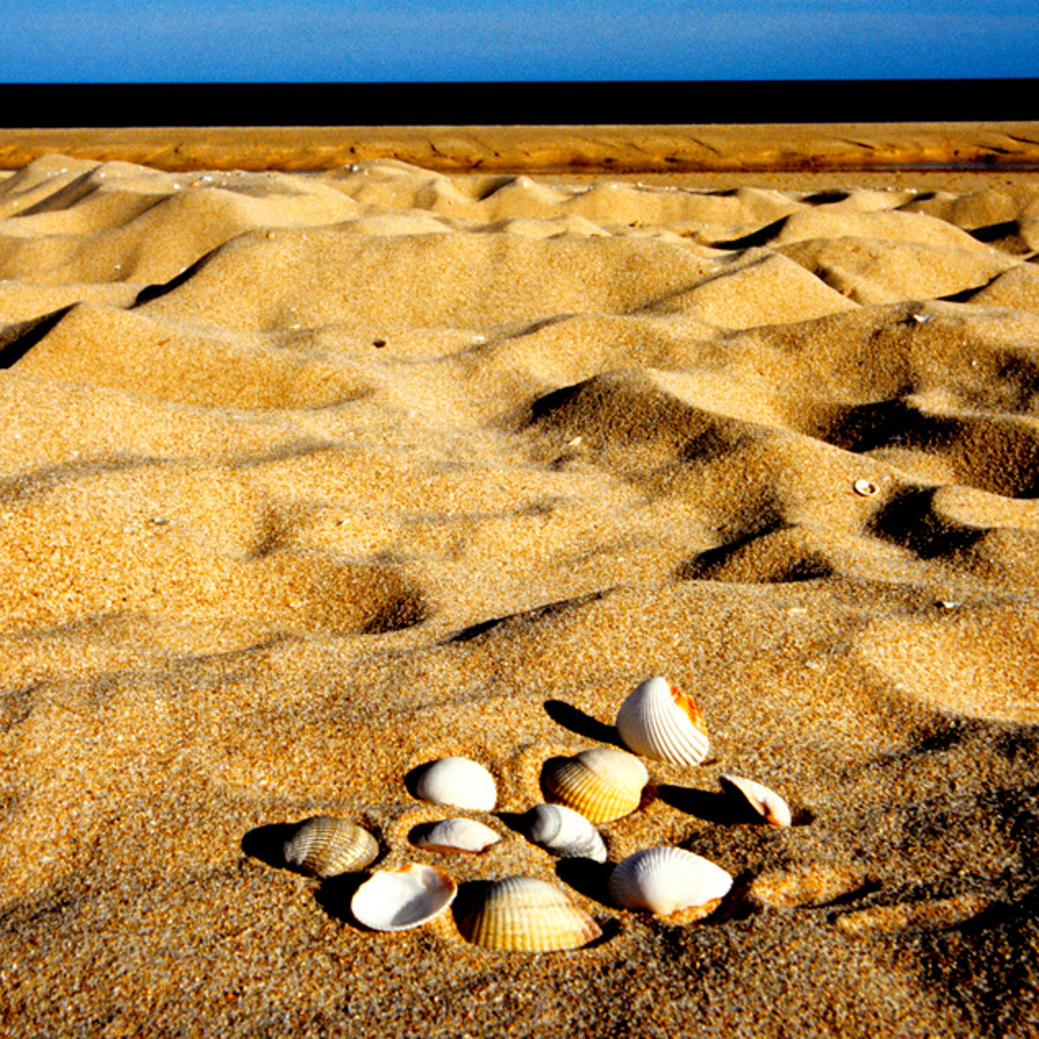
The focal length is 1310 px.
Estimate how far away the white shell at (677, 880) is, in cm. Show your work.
Opposite edges: (613, 870), (726, 893)
Actual size ≈ 3.3 cm
Size in pixels = √((726 − 613)² + (893 − 870)²) = 115 px
Distance from the camera = focal length × actual size / size in pixels = 1310 × 3.3 / 115 = 37.6 cm
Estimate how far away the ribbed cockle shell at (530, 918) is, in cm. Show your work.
Opposite edges: (460, 928), (600, 928)
Actual size ≈ 3.8 cm
Size in pixels = 600 − 460 = 140 px
Distance from the camera = focal length × actual size / size in pixels = 1310 × 3.8 / 140 = 35.6 cm
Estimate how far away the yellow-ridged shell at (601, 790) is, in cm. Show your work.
Opposite edges: (541, 783), (647, 783)
Actual size ≈ 3.4 cm
Size in pixels = 647 − 541 = 106 px
Distance from the camera = focal length × actual size / size in pixels = 1310 × 3.4 / 106 = 42.0 cm
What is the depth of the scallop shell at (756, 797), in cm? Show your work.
Opposite edges: (721, 774), (788, 827)
Actual size ≈ 2.7 cm
Size in pixels = √((788 − 721)² + (827 − 774)²) = 85 px
Distance from the camera = focal length × actual size / size in pixels = 1310 × 2.7 / 85 = 41.6 cm
